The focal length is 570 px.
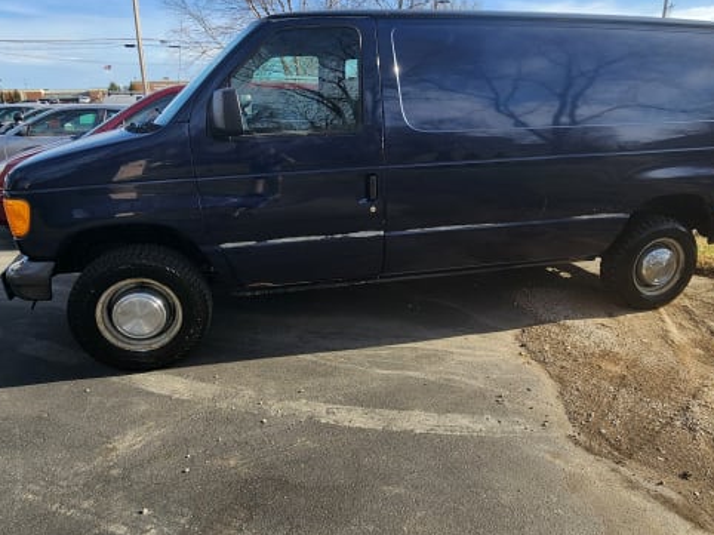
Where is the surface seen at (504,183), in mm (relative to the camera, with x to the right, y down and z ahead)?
(1006, -578, 3799)

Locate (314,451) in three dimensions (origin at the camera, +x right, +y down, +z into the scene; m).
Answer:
(-0.20, 0.88, 2.75)

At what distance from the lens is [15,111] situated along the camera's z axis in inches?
701

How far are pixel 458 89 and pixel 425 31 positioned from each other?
1.39ft

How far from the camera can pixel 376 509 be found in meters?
2.37

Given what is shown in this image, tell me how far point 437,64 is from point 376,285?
6.79 feet

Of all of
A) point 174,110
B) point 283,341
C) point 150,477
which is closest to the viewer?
point 150,477

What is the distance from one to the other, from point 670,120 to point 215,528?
3.91 m

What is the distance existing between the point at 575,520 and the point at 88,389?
2719mm

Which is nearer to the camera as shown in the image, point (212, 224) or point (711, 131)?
point (212, 224)

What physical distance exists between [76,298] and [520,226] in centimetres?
289

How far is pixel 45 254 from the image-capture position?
3351 millimetres

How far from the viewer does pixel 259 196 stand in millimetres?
3412

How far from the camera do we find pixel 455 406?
311cm

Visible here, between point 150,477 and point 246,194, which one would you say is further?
point 246,194

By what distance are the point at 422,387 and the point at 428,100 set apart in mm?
1790

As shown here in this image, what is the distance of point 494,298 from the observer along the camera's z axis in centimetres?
467

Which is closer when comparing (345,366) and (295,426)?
(295,426)

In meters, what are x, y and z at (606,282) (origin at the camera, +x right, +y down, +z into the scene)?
(1.98, 0.11, 4.42)

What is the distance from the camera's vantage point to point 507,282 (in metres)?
5.04

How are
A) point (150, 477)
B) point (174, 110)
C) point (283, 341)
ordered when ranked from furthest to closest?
point (283, 341), point (174, 110), point (150, 477)

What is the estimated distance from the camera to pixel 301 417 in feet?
10.0

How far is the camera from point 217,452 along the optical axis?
2.78m
